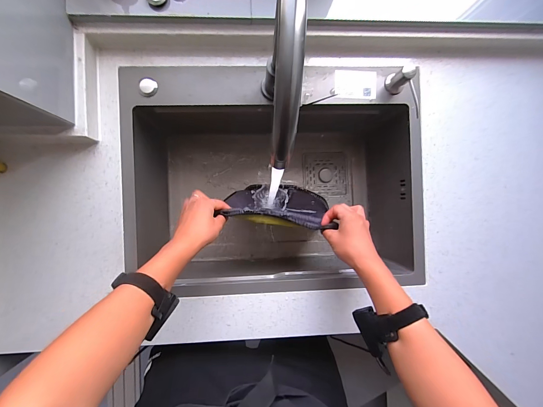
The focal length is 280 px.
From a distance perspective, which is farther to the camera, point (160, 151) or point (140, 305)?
point (160, 151)

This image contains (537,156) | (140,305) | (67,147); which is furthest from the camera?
(537,156)

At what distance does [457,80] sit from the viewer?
0.59 meters

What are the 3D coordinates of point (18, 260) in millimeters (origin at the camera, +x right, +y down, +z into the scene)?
(-483, 108, 527)

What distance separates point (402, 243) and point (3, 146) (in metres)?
0.81

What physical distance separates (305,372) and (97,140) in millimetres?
607

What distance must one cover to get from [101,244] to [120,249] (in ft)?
0.12

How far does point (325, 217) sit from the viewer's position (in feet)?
1.76

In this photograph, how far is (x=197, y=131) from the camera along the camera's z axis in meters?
0.72

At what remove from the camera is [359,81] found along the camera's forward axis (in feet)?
1.86

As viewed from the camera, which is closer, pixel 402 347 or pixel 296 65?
pixel 296 65

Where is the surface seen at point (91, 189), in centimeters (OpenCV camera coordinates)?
(-34.1, -2.6, 52.3)

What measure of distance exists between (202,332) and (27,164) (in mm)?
466

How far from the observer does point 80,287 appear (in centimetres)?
52.3

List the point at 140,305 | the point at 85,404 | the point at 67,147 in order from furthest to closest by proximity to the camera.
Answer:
the point at 67,147 > the point at 140,305 > the point at 85,404

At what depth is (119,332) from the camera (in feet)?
1.00

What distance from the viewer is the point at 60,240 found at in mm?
523

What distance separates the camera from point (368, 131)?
766mm

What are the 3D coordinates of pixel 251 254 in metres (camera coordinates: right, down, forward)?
(-0.054, 0.139, 0.755)

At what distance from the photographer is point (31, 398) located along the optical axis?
0.24m

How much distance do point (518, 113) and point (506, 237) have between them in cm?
27.9

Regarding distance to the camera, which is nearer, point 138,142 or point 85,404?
point 85,404

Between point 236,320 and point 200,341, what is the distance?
0.267 ft
